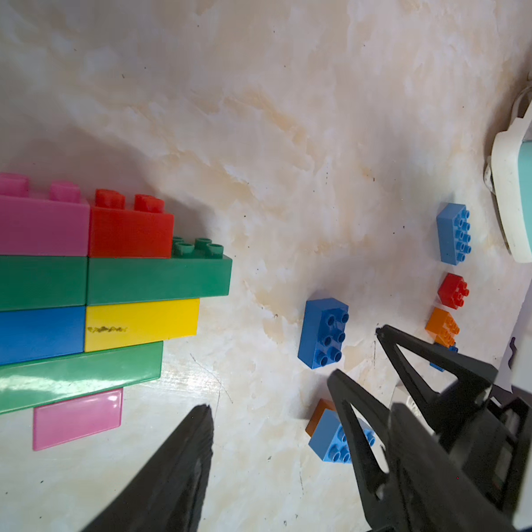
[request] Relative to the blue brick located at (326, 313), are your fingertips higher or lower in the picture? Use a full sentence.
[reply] In the picture, the fingertips appear lower than the blue brick located at (326, 313).
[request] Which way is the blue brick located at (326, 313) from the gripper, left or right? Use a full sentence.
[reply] Relative to the gripper, the blue brick located at (326, 313) is on the right.
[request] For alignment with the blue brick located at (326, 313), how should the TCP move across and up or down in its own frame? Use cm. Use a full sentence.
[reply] To center the blue brick located at (326, 313) on the tool axis, the gripper moves 2.4 centimetres right and 5.4 centimetres down.
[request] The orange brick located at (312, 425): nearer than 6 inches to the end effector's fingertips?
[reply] No.
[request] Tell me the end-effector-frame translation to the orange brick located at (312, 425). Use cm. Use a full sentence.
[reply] The hand-frame displacement from the fingertips to the orange brick located at (312, 425) is 1.5 centimetres right, 16.4 centimetres down and 11.4 centimetres forward.
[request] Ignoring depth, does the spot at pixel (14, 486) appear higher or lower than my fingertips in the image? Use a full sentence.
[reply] The spot at pixel (14, 486) is lower in the image.
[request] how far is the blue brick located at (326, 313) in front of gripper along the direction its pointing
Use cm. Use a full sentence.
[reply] Along the gripper's pointing direction, the blue brick located at (326, 313) lies ahead of the fingertips by 12.5 centimetres.
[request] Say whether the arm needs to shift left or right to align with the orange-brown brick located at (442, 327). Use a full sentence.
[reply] The lateral correction needed for the orange-brown brick located at (442, 327) is to the right.
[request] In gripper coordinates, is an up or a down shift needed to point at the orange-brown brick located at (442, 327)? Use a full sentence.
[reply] For pointing at the orange-brown brick located at (442, 327), the required vertical shift in the tool frame is down.
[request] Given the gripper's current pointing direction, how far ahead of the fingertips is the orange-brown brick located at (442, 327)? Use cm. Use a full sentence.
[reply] The along-axis distance from the fingertips to the orange-brown brick located at (442, 327) works out to 23.2 centimetres.
